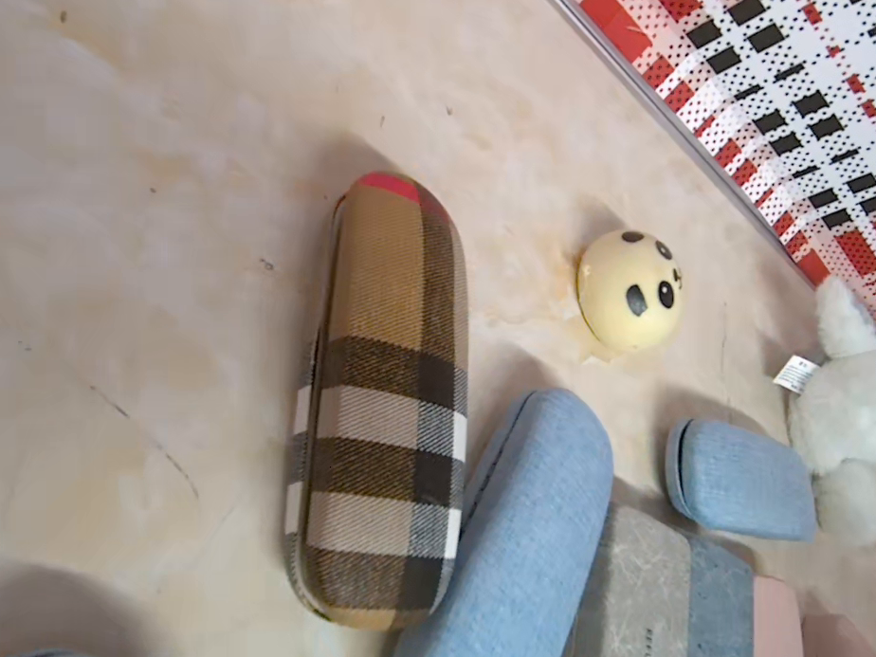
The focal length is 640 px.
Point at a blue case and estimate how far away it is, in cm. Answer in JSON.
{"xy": [735, 479], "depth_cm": 37.8}
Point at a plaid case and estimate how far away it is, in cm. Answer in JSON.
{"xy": [380, 404], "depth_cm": 21.6}
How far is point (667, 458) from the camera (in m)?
0.381
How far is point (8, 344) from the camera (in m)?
0.185
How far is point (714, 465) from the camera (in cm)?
37.2
